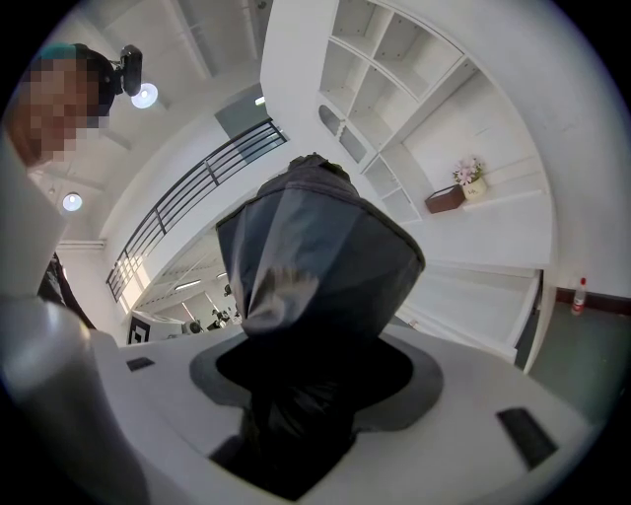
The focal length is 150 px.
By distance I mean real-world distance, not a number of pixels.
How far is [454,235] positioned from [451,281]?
0.193 metres

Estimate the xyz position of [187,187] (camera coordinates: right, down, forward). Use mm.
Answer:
(-2623, -1252, 2360)

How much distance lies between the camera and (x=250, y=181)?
7.511 ft

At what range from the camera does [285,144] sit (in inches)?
92.08

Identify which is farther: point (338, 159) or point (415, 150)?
point (338, 159)

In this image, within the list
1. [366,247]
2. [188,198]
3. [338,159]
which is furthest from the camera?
[188,198]

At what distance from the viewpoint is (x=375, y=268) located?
0.202ft

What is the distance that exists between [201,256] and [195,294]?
2218mm

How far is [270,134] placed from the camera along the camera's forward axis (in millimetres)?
2468

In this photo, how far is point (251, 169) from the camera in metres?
2.281

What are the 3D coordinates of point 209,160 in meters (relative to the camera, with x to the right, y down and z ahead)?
(-2.186, -1.824, 2.402)

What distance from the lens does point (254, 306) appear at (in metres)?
0.072

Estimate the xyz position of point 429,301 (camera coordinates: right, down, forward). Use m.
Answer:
(0.416, 0.192, 0.452)

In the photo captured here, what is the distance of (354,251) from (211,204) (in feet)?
9.516

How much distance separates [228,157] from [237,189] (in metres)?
0.935

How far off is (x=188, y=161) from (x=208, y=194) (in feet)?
4.420

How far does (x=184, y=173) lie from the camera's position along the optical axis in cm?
237.1

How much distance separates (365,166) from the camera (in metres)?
0.973

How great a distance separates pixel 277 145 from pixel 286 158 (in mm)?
461

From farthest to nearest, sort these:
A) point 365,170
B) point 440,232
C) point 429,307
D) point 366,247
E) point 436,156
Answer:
point 365,170 → point 436,156 → point 440,232 → point 429,307 → point 366,247

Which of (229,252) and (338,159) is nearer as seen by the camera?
(229,252)

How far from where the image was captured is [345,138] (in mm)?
946

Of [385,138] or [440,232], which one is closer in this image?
[440,232]
